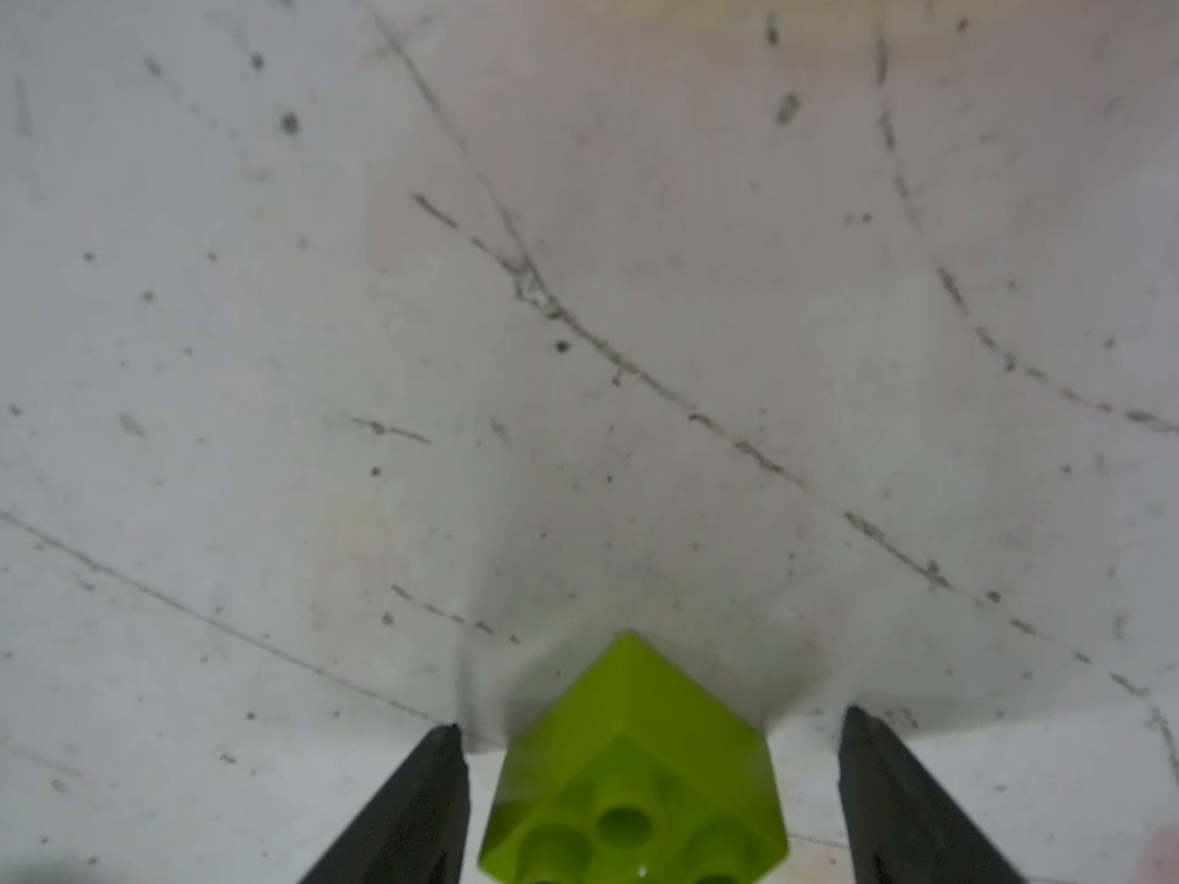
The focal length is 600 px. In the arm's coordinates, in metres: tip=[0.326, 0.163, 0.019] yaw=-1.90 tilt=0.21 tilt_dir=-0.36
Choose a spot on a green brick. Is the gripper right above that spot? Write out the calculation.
Green brick: pixel (632, 781)
Where the gripper would land: (653, 762)
Gap right in the image ≈ -0.003 m
Gap up in the image ≈ 0.012 m (measured parallel to the ground, though from here the point appears below the landing spot)
Image right, in the arm's axes = (cos(yaw), sin(yaw)) = (cos(-1.90), sin(-1.90)) = (-0.323, -0.946)
Image up, in the arm's axes = (-sin(yaw), cos(yaw)) = (0.946, -0.323)
Move = gap right · image right + gap up · image up = -0.003 · (-0.323, -0.946) + 0.012 · (0.946, -0.323) = (0.012, -0.001) m
Goal = tip + move = (0.326, 0.163) + (0.012, -0.001) = (0.338, 0.162) m
Distance to move = √(0.012² + (-0.001)²) = 0.012 m
Lined up (within 0.02 m)? 0.012 < 0.02, so yes
